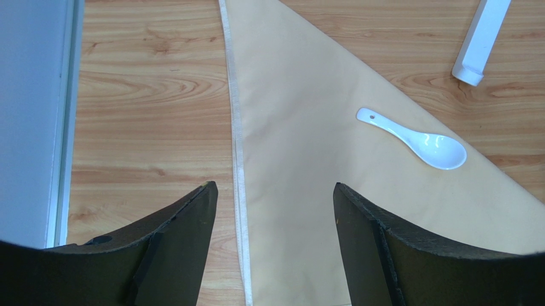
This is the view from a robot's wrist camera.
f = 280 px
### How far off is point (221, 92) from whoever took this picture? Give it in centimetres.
It's 36.4 cm away.

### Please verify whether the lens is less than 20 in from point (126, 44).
Yes.

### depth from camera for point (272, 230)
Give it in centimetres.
The camera is 34.2 cm from point (272, 230).

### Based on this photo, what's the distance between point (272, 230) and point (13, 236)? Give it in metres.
The distance is about 0.319 m.

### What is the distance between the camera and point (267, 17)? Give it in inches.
The camera is 14.9 in from point (267, 17).

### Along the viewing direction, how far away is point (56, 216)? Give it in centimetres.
Maybe 38.9 cm.

